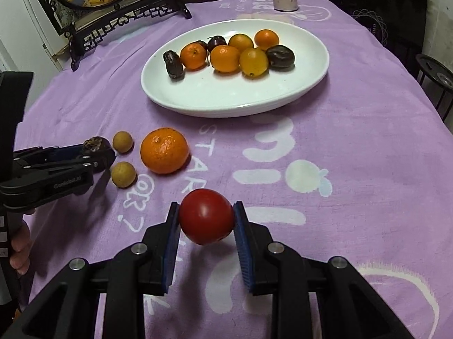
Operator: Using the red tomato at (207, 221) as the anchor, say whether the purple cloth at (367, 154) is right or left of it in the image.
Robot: Right
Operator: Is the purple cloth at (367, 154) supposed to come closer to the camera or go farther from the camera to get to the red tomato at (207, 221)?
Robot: Closer
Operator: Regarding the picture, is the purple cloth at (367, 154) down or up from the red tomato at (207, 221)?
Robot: Up
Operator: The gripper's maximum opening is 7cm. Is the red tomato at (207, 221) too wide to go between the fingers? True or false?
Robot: False
